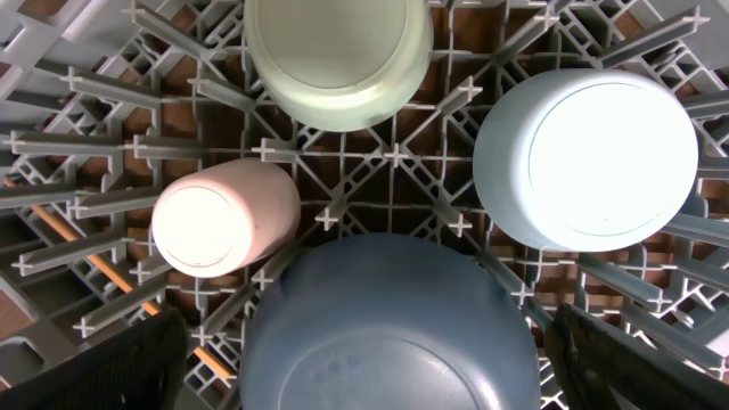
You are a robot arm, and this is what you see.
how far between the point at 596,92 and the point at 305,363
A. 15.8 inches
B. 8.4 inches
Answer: B.
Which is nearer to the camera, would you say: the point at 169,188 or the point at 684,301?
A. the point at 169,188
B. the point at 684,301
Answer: A.
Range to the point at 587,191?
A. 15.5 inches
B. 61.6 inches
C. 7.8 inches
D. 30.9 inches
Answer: C.
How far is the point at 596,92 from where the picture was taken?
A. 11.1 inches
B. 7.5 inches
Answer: B.
